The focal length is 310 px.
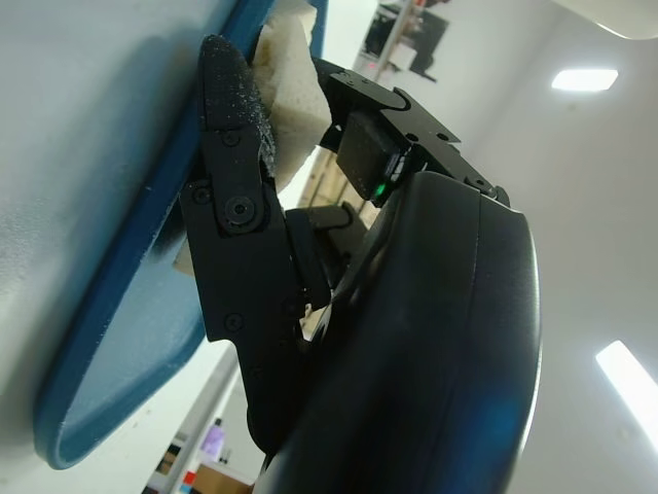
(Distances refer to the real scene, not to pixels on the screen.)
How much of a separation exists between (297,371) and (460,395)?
34 millimetres

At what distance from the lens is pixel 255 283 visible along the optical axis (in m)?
0.07

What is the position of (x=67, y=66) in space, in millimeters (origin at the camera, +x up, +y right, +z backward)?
(40, -58, -70)

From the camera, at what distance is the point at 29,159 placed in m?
0.07

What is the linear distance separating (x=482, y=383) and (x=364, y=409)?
2.0 cm

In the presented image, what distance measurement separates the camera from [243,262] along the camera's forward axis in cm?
7.1

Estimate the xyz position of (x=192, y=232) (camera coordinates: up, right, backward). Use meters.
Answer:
(0.002, -0.029, -0.072)

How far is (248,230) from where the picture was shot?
72 millimetres

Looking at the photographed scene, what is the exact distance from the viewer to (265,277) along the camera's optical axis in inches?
2.80

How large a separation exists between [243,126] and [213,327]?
0.157 ft

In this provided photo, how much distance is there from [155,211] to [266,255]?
0.06m

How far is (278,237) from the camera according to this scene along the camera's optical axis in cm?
7.2

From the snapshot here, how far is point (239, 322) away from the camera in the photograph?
2.76 inches

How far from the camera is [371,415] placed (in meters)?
0.05

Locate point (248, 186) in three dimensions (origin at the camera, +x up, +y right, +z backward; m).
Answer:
(0.013, -0.016, -0.073)

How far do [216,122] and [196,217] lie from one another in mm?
23

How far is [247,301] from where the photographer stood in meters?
0.07
